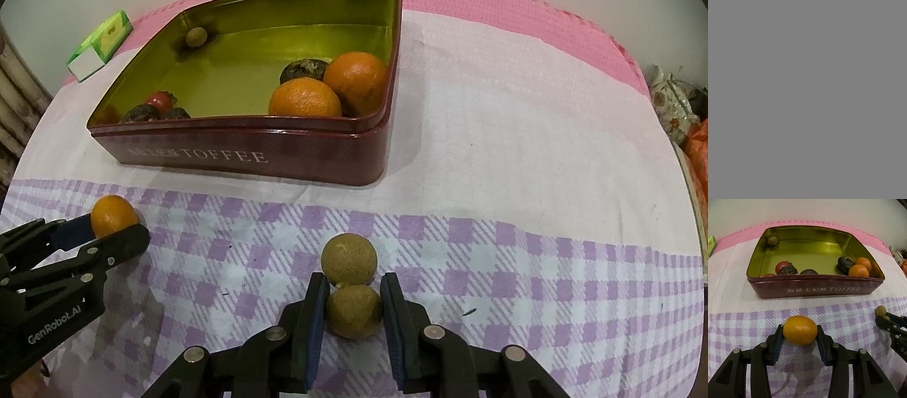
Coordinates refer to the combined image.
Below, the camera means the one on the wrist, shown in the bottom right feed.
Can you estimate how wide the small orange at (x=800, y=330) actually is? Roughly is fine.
4 cm
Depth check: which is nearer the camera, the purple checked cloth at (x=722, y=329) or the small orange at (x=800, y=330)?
the small orange
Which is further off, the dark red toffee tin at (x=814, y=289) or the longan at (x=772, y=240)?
the longan
